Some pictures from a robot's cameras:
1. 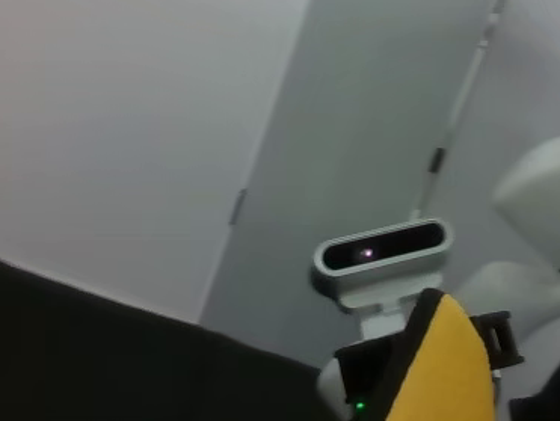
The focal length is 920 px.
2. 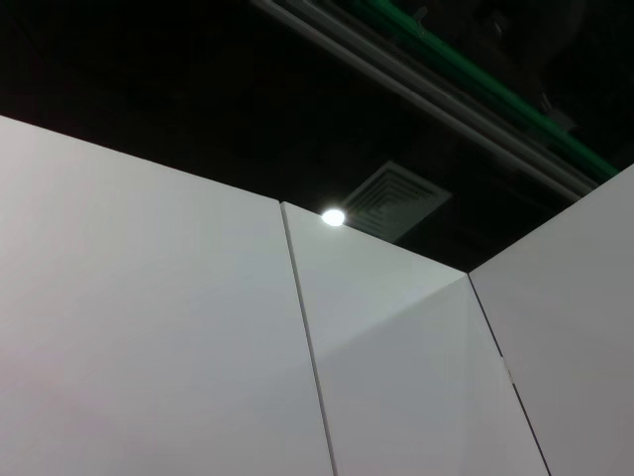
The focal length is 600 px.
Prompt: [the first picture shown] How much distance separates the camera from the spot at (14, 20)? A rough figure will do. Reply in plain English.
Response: The spot at (14, 20) sits about 920mm away.

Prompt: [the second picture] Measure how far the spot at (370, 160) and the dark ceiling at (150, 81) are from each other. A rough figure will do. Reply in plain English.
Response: About 947mm, straight-line.

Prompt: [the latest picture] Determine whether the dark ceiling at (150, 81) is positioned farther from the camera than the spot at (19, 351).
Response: yes

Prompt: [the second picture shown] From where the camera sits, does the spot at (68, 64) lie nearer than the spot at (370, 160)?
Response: yes

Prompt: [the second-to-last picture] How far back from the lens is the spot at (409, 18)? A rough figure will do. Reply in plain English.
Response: Estimated at 1357mm.

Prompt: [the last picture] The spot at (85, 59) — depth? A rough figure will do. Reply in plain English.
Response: The depth is 1829mm.

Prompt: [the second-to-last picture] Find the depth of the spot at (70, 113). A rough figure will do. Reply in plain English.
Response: That's 943mm.

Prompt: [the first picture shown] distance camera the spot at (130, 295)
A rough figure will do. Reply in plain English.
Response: Roughly 982mm.

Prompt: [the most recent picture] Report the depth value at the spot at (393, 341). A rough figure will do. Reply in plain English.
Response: About 742mm from the camera.

